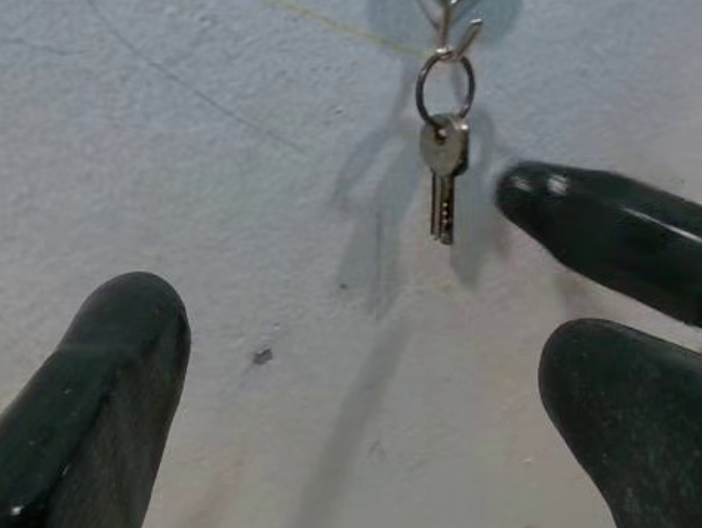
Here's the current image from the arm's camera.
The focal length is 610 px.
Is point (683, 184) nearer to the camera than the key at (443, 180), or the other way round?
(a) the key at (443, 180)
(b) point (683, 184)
(a) the key at (443, 180)

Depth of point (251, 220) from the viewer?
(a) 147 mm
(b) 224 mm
(b) 224 mm

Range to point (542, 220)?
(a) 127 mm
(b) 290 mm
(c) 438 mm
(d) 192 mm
(d) 192 mm

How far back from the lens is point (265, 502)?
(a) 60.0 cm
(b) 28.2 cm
(b) 28.2 cm

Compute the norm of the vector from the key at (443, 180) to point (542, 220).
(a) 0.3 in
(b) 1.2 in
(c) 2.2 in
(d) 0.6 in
(c) 2.2 in

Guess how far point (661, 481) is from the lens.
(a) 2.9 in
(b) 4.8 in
(a) 2.9 in

